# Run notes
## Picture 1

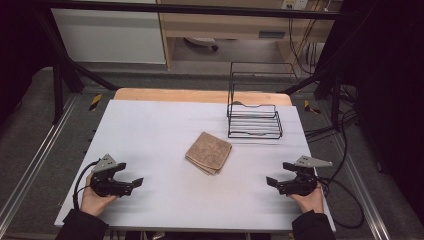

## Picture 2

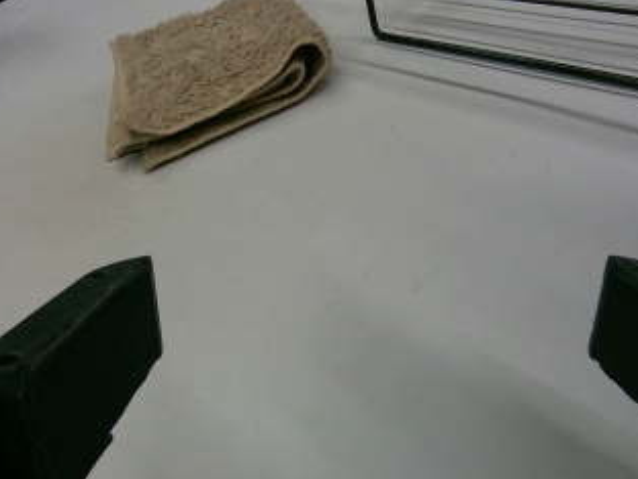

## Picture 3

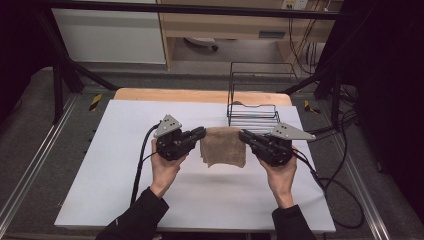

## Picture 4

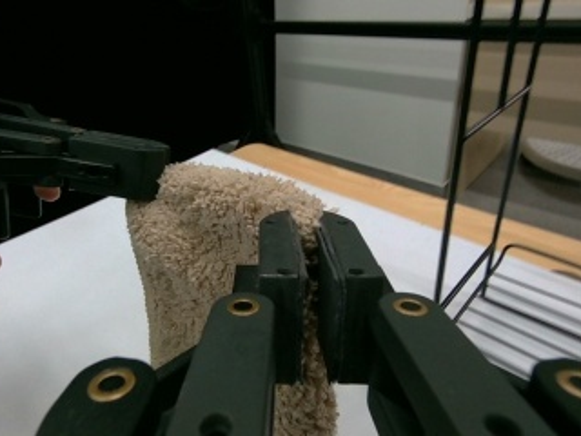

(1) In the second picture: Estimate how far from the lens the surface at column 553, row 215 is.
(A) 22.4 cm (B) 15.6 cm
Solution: (B) 15.6 cm
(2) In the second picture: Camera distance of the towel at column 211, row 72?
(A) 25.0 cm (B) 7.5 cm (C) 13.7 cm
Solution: (A) 25.0 cm
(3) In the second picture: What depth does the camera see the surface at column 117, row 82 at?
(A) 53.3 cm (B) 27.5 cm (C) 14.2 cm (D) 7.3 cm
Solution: (B) 27.5 cm
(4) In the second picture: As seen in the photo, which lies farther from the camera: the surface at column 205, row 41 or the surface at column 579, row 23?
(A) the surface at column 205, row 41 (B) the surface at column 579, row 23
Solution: (A) the surface at column 205, row 41
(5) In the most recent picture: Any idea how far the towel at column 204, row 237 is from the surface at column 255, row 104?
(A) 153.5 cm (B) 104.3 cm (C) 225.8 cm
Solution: (A) 153.5 cm
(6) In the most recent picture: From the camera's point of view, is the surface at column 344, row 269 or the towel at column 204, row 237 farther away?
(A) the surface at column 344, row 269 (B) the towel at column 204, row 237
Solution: (B) the towel at column 204, row 237
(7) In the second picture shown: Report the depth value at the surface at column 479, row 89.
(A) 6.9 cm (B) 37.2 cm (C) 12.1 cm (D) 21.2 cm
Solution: (D) 21.2 cm
